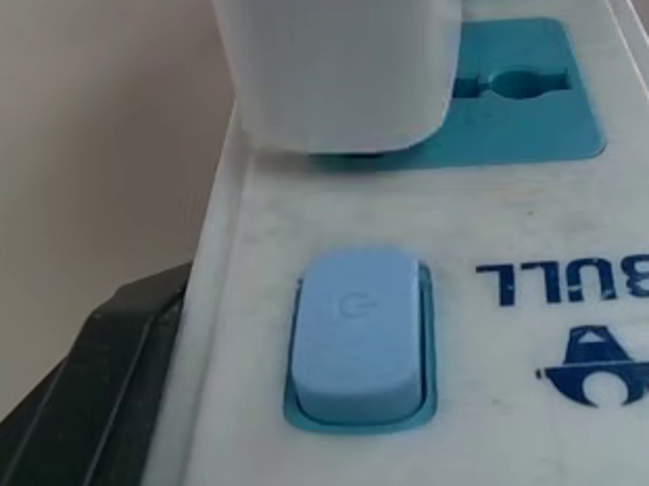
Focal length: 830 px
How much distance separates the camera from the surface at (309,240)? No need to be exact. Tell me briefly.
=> 8 centimetres from the camera.
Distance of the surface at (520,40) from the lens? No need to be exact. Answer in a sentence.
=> It's about 11 centimetres away.
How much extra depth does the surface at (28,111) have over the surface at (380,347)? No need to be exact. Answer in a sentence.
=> My estimate is 11 centimetres.
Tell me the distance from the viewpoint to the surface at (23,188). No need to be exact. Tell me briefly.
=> Approximately 15 centimetres.
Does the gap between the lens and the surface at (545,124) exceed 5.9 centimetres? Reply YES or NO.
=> YES.
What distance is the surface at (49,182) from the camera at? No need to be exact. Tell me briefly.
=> Around 15 centimetres.
